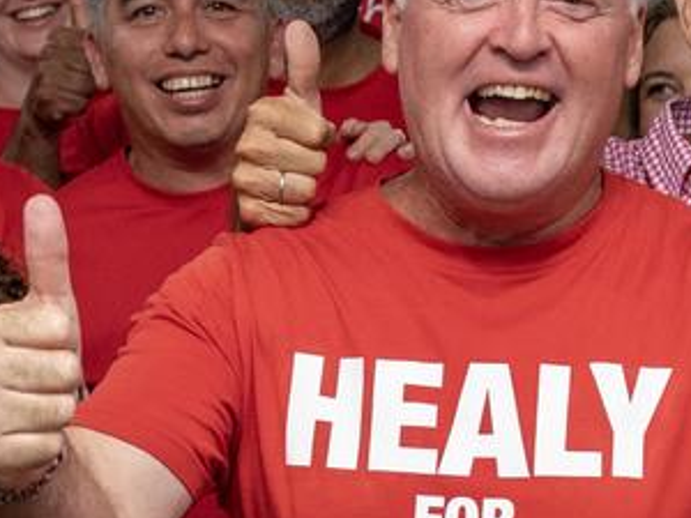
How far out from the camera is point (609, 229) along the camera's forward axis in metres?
2.09

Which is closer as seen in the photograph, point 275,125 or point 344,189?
point 275,125

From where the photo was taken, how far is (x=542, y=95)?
205 cm

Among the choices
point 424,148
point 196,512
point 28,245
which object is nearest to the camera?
point 28,245

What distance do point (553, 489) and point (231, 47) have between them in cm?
154

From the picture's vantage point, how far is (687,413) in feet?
6.38

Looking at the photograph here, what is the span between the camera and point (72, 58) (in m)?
3.74

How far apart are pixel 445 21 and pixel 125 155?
142 cm

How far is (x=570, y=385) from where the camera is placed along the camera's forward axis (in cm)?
196

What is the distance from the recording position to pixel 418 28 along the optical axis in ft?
6.91

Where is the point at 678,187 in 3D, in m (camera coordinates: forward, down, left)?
(2.66, -0.09, -0.42)

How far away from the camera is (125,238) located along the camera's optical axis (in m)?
3.16

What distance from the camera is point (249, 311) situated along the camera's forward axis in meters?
2.04

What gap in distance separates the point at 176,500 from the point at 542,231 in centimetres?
46

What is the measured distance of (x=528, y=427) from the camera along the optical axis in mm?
1948

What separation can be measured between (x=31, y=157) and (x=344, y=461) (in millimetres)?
1935

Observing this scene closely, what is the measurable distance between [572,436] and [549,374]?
0.22 feet

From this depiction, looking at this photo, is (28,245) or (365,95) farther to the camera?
(365,95)

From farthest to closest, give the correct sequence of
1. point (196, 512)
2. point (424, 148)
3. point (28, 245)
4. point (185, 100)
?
point (185, 100) > point (196, 512) > point (424, 148) > point (28, 245)

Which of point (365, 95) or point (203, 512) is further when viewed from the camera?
point (365, 95)

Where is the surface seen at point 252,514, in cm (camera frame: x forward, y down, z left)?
(201, 25, 9)

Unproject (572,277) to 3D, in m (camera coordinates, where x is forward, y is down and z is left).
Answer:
(2.04, 0.02, -0.22)

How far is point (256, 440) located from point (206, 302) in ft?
0.48
